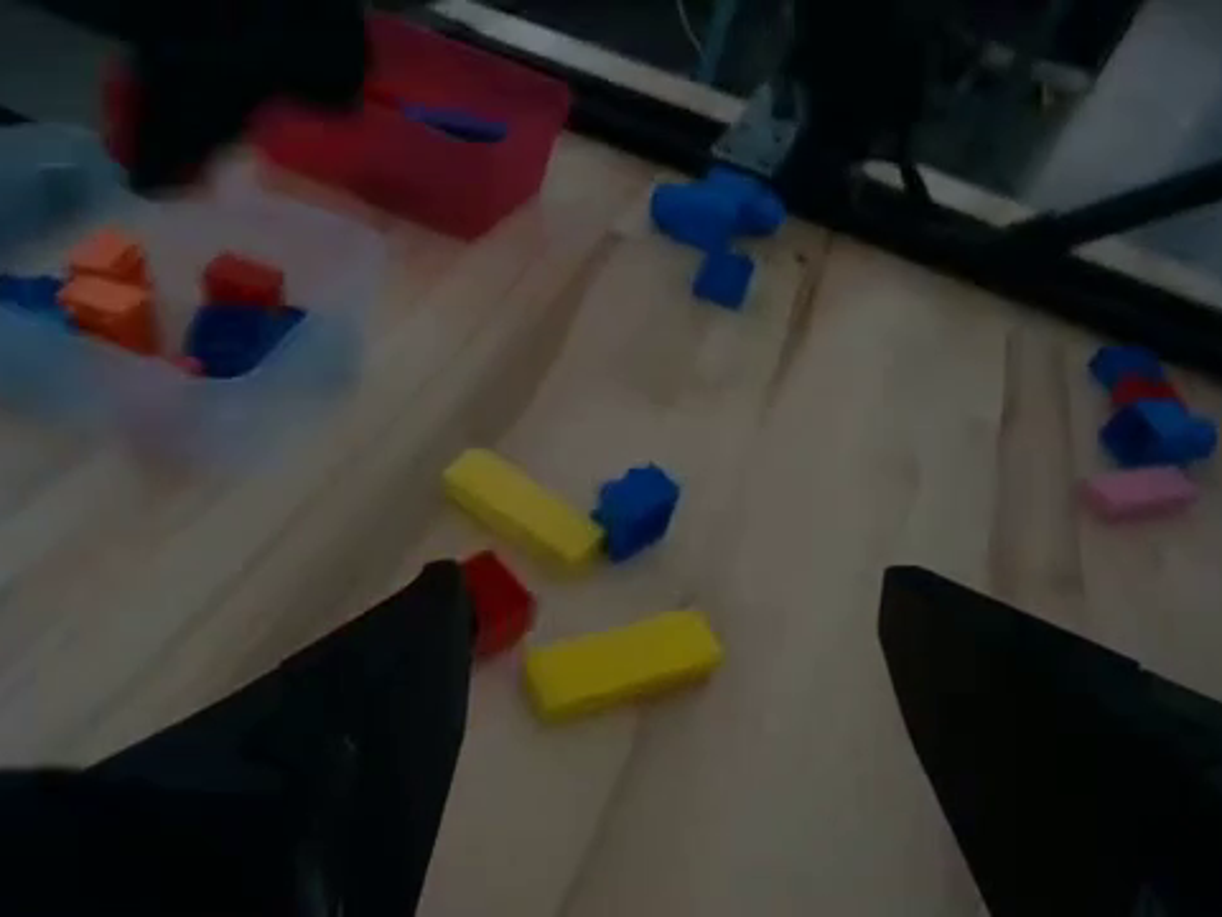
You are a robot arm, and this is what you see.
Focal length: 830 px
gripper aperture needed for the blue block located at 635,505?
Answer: The blue block located at 635,505 is approximately 0.036 metres in width.
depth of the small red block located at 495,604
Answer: The distance between the lens and the small red block located at 495,604 is 0.310 metres.
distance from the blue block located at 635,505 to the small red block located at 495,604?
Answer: The Euclidean distance from the blue block located at 635,505 to the small red block located at 495,604 measures 0.074 metres.
